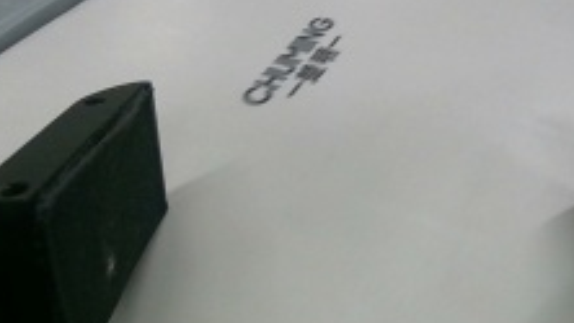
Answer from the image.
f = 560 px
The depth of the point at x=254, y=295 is 8.3cm.
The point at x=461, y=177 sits 11.3cm from the camera.
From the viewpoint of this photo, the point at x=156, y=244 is 9.1cm away.
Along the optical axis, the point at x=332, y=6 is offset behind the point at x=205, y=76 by 2.8cm.
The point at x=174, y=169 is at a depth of 10.0cm.
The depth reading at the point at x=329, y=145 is 10.8cm.
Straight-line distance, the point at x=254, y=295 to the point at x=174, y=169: 2.9cm.
